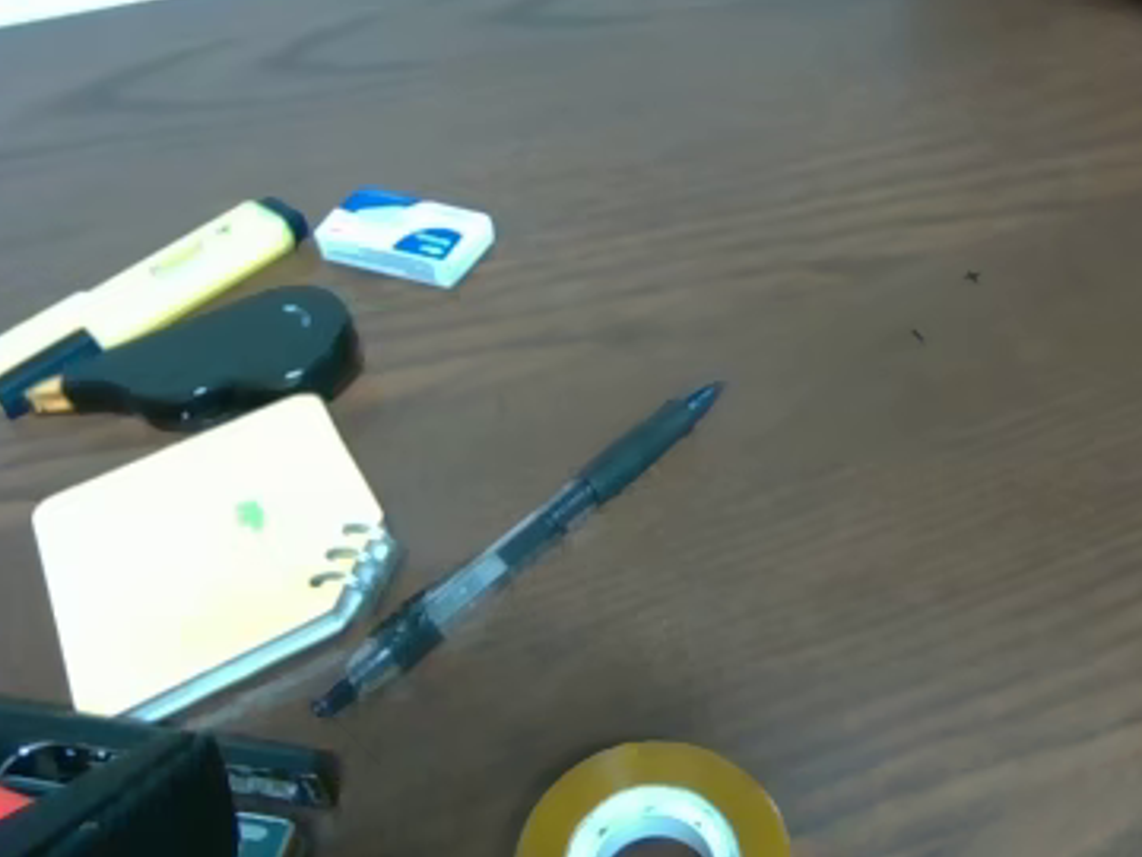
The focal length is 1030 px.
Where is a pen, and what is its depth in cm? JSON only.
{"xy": [423, 620], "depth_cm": 25.7}
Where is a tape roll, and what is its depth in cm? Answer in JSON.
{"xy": [642, 791], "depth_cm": 21.4}
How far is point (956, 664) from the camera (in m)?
0.253
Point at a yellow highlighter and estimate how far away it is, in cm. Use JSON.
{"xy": [112, 312], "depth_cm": 33.1}
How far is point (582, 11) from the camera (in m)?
0.509
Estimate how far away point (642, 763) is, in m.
0.218
